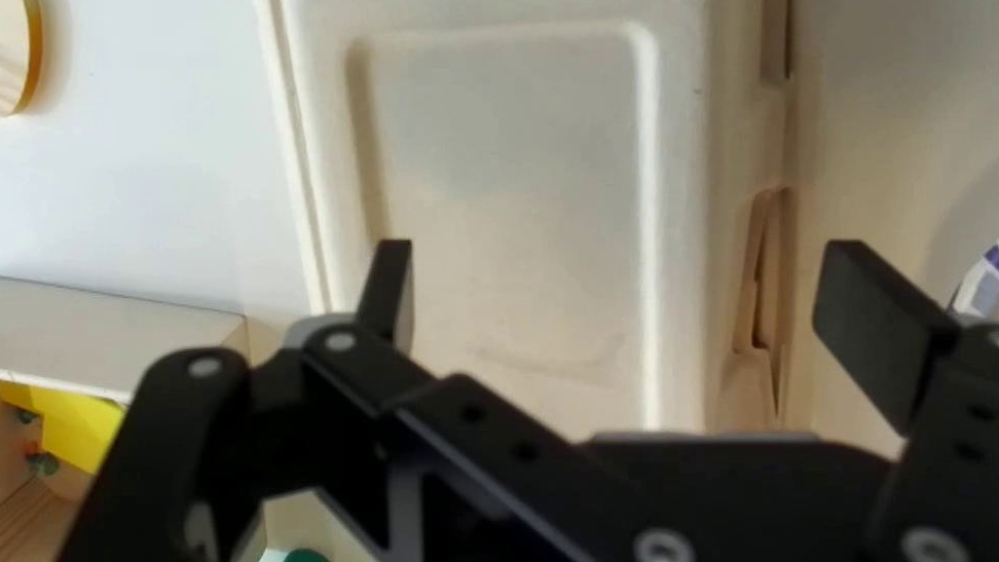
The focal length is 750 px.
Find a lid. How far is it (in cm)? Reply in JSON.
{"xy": [522, 19], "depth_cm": 18.5}
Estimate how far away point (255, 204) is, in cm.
30.7
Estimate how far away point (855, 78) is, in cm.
23.9
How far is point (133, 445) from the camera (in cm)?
9.3
